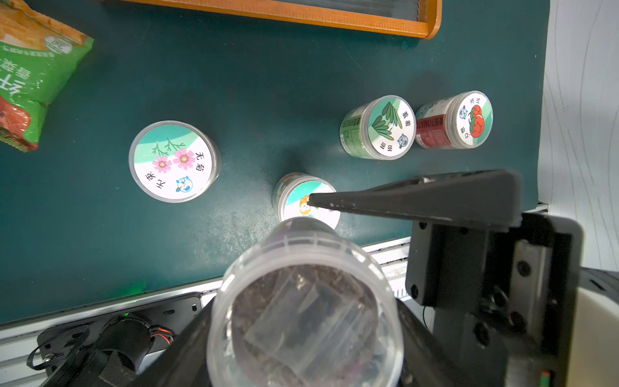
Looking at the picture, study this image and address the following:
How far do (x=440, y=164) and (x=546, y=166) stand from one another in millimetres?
338

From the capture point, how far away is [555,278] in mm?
86

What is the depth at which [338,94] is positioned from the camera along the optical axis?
365 millimetres

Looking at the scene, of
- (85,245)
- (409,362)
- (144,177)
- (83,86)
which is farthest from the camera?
(85,245)

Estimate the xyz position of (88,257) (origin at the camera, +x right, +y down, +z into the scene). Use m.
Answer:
(-0.298, 0.091, 0.297)

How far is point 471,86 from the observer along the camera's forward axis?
43.9 cm

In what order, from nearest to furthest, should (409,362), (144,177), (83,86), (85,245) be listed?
1. (409,362)
2. (144,177)
3. (83,86)
4. (85,245)

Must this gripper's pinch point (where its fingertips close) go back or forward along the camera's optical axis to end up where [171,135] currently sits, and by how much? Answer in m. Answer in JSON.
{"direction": "forward", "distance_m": 0.134}

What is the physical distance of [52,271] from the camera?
0.287m

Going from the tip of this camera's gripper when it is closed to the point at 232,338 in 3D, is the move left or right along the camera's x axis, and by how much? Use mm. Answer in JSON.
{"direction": "left", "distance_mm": 25}

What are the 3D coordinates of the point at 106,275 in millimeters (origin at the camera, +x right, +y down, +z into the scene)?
(-280, 117, 305)

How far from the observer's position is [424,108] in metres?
0.398

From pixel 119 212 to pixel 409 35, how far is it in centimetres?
51.4

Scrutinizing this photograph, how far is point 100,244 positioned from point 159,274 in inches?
3.31

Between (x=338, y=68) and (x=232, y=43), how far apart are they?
16.7 cm

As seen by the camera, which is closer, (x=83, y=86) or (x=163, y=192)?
(x=163, y=192)

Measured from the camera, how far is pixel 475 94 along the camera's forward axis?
33.4 centimetres

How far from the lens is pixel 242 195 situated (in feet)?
1.124

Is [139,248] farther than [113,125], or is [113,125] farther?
[139,248]

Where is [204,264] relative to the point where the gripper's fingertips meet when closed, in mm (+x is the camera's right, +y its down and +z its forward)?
(-159, 64, 245)

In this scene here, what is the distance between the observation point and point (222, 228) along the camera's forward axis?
0.340 m

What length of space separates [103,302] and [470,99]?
61.1 centimetres

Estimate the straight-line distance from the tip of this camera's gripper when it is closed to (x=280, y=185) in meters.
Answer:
0.241

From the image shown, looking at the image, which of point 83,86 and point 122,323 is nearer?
point 83,86

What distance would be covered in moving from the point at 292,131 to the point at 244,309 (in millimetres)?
302

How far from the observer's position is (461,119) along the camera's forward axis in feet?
1.097

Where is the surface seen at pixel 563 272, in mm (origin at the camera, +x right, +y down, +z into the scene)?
(100, 31, 84)
